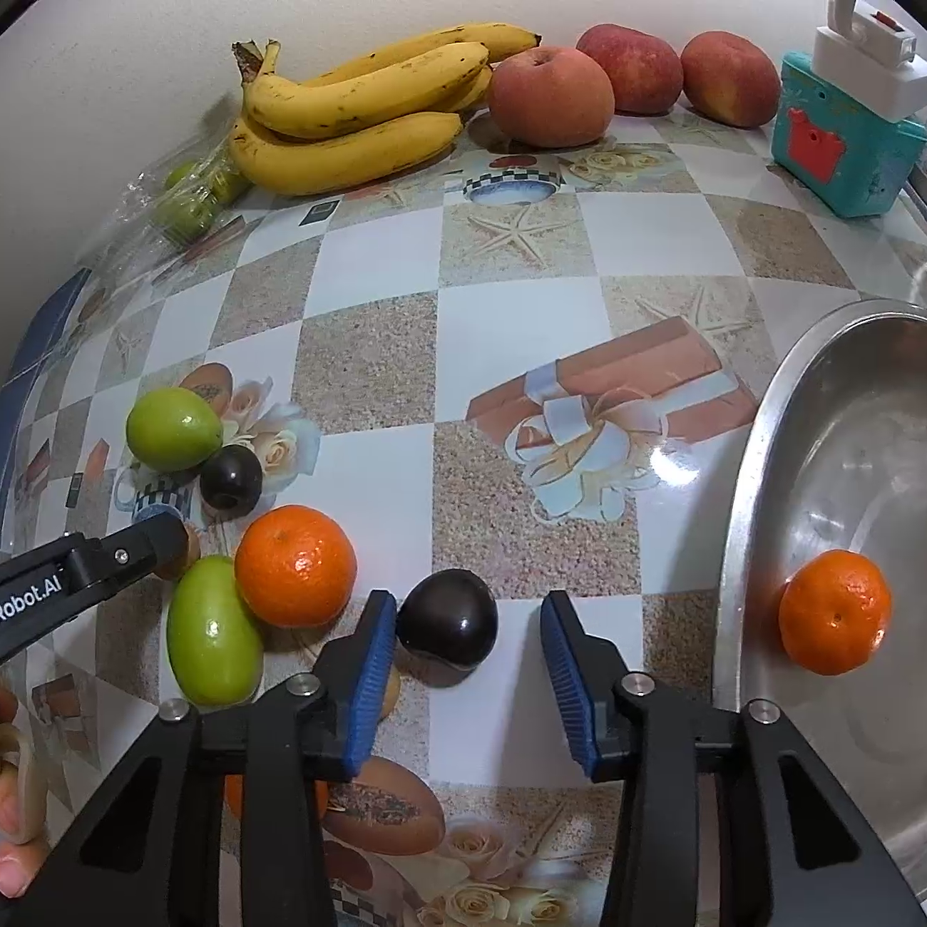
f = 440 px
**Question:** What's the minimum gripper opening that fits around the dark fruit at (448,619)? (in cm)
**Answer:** Probably around 2.6 centimeters.

